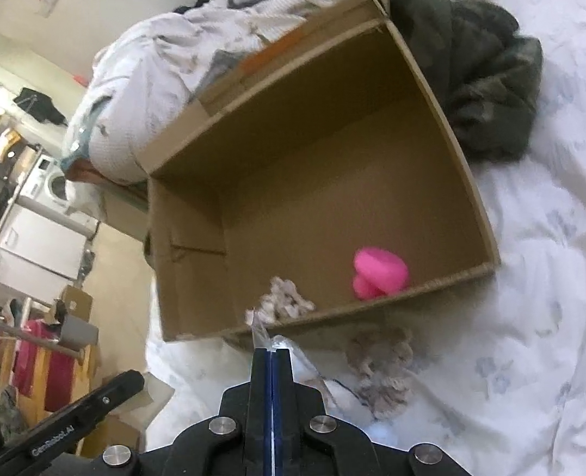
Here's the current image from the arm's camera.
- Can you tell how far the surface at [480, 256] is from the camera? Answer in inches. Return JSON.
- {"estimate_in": 9.2}
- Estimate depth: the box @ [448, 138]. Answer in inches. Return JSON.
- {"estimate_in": 6.9}
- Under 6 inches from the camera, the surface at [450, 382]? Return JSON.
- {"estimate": false}
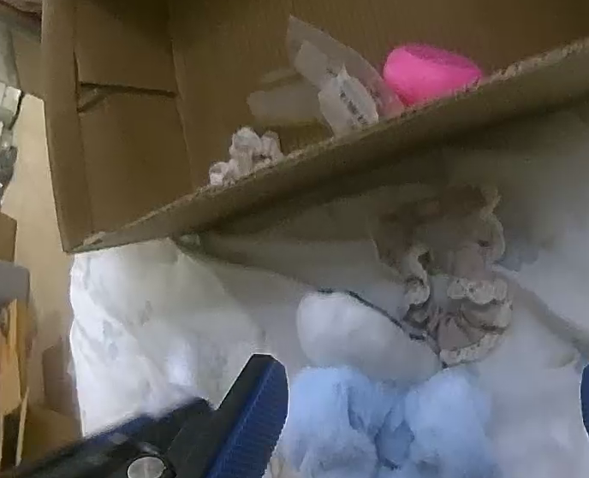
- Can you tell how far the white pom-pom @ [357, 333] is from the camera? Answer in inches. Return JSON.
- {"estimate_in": 7.0}
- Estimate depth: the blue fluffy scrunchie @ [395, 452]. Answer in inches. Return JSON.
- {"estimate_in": 6.9}
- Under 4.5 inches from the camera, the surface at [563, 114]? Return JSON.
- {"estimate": false}
